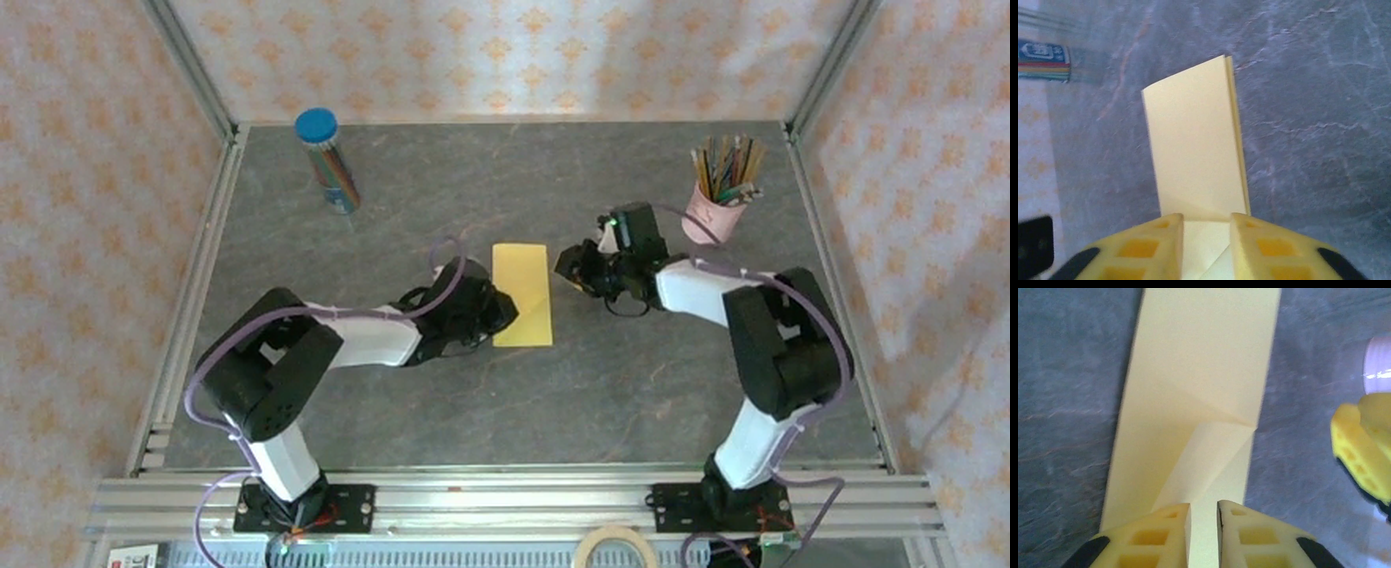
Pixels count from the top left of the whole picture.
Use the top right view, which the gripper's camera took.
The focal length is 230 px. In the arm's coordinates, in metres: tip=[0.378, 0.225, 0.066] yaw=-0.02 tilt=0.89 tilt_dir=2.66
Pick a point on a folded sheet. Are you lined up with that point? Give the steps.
Folded sheet: pixel (1193, 151)
Going straight down, the gripper lands at: (1272, 195)
Gap right in the picture ≈ -0.067 m
Gap up in the picture ≈ 0.017 m
Picture right, in the arm's axes = (cos(yaw), sin(yaw)) = (cos(-0.02), sin(-0.02)) = (1.000, -0.020)
Picture up, in the arm's axes = (-sin(yaw), cos(yaw)) = (0.020, 1.000)
Move = gap right × picture right + gap up × picture up = -0.067 × (1.000, -0.020) + 0.017 × (0.020, 1.000) = (-0.067, 0.018) m
New position = tip + move = (0.378, 0.225) + (-0.067, 0.018) = (0.311, 0.243) m
Distance to move = √((-0.067)² + 0.018²) = 0.069 m
Lined up (within 0.02 m)? 0.069 ≥ 0.02, so no
